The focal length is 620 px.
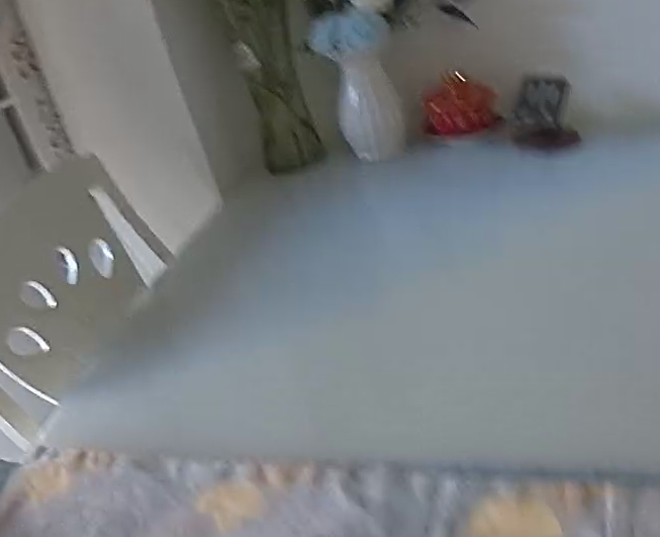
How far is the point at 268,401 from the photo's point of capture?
1.642 feet

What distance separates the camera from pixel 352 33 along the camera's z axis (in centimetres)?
79.1

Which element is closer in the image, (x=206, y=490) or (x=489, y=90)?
(x=206, y=490)

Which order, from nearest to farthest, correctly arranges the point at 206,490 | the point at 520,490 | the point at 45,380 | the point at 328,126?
the point at 520,490 < the point at 206,490 < the point at 45,380 < the point at 328,126

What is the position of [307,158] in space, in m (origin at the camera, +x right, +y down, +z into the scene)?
(-0.036, -0.171, 0.955)

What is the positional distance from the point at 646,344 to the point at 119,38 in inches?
30.74

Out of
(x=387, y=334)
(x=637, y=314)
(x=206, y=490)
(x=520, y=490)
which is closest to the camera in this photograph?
(x=520, y=490)

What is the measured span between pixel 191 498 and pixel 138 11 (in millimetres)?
668

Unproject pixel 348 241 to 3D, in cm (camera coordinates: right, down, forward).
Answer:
(2.0, -3.1, 70.7)

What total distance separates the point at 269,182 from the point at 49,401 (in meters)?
0.44

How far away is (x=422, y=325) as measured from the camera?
0.53m

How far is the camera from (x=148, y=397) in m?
0.56

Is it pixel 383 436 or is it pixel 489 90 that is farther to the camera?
pixel 489 90

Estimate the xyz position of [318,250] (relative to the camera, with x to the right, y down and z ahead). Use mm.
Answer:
(-13, -21, 706)

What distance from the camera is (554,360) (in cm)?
45.2

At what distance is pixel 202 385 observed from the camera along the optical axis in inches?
21.50

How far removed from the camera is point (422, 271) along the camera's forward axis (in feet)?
2.00

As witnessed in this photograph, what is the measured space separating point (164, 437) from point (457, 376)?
247 millimetres

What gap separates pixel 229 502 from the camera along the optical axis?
0.41 metres

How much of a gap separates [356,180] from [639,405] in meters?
0.54

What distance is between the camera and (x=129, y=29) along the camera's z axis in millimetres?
814

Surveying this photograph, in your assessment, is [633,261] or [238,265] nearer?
[633,261]

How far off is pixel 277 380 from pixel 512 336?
0.656ft
